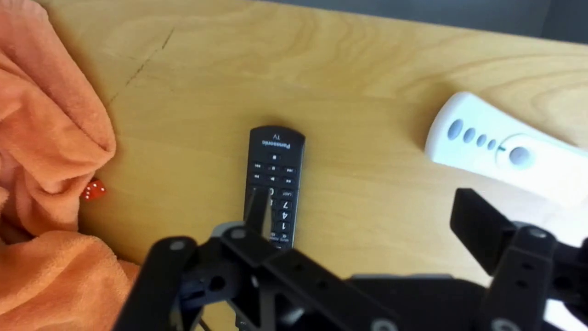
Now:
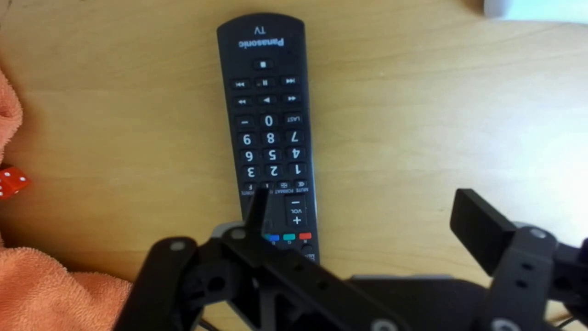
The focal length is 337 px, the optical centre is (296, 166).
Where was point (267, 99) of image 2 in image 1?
[273, 178]
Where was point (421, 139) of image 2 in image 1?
[374, 222]
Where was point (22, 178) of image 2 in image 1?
[102, 189]
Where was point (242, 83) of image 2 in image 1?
[259, 165]
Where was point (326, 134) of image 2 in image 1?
[310, 204]
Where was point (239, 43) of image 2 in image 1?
[262, 141]
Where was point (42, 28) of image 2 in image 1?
[143, 101]
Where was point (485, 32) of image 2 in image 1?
[426, 163]
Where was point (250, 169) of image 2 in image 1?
hidden
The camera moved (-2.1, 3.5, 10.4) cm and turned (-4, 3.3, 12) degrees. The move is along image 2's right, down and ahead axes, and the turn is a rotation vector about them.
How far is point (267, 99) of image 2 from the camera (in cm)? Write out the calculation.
Same point in image 1: (273, 178)
Lens distortion: small
Corrected for the turn = (273, 178) rotated by (4, -3.3, -12) degrees = (254, 161)
Parallax in y = 161 - 99 = 62 px
Pixels from centre = 161 - 166 = -5 px
Depth = (focal length * move down - pixels from centre * move ahead) / parallax = (337 * 3.5 - (-5) * 10.4) / 62 = (1179.5 - (-52)) / 62 = 1231.5 / 62 = 19.9 cm
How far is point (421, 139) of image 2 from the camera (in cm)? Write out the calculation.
Same point in image 1: (374, 222)
Lens distortion: small
Corrected for the turn = (374, 222) rotated by (4, -3.3, -12) degrees = (361, 183)
Parallax in x = 361 - 421 = -60 px
Pixels from centre = 361 - 296 = 65 px
Depth = (focal length * move right - pixels from centre * move ahead) / parallax = (337 * (-2.1) - 65 * 10.4) / (-60) = (-707.7 - 676) / (-60) = -1383.7 / (-60) = 23.1 cm
